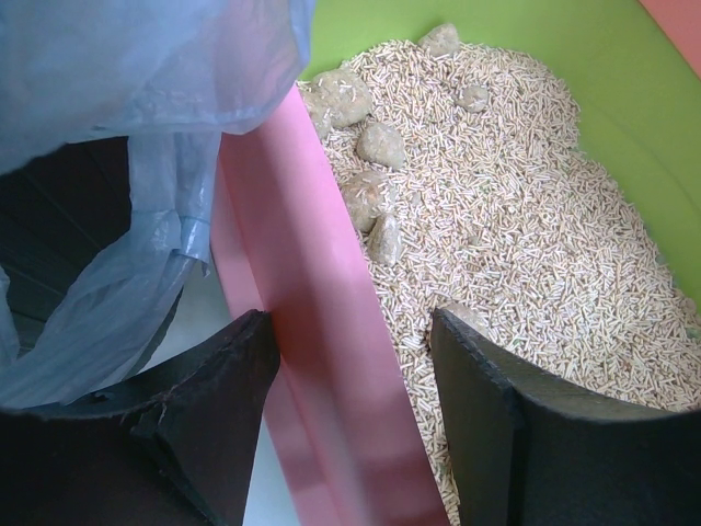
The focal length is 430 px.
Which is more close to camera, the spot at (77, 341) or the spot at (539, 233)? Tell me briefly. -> The spot at (77, 341), I think.
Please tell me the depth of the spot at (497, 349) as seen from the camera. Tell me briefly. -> Estimated at 0.105 metres.
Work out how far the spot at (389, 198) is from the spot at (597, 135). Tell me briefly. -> Somewhere around 0.159 metres.
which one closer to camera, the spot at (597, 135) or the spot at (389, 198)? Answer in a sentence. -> I'd say the spot at (389, 198).
